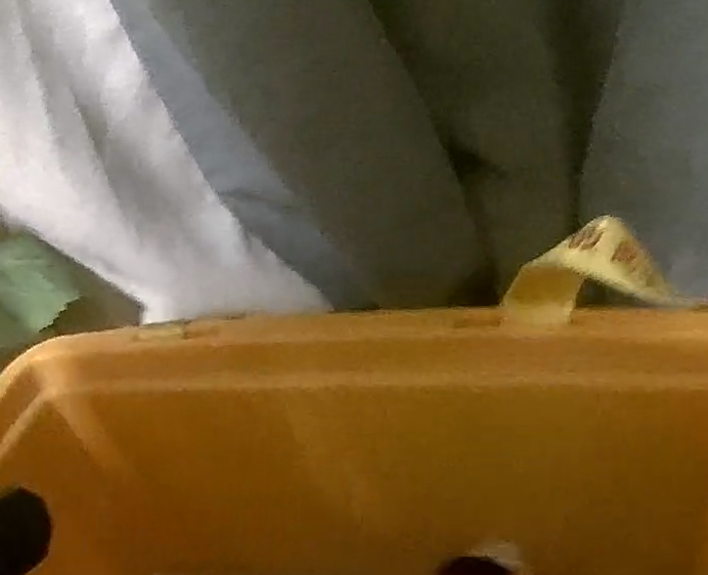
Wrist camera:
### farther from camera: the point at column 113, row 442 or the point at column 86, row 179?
point at column 86, row 179

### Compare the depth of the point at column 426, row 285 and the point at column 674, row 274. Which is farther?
point at column 426, row 285

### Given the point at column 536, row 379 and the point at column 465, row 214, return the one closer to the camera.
point at column 536, row 379

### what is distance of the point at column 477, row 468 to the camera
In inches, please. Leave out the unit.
7.7

